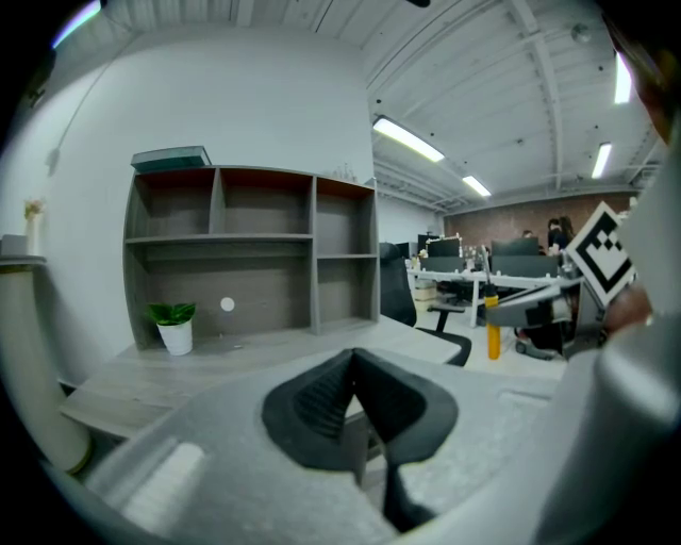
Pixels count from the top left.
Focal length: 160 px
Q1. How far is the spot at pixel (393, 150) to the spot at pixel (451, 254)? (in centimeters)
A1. 195.2 centimeters.

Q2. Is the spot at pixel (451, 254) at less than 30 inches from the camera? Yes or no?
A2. No.

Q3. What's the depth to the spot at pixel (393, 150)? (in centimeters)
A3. 226.6 centimeters.

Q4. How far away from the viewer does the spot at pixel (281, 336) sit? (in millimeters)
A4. 509 millimeters.

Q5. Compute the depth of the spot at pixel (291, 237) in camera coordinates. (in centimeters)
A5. 46.9 centimeters.

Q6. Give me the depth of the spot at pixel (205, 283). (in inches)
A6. 17.8 inches.

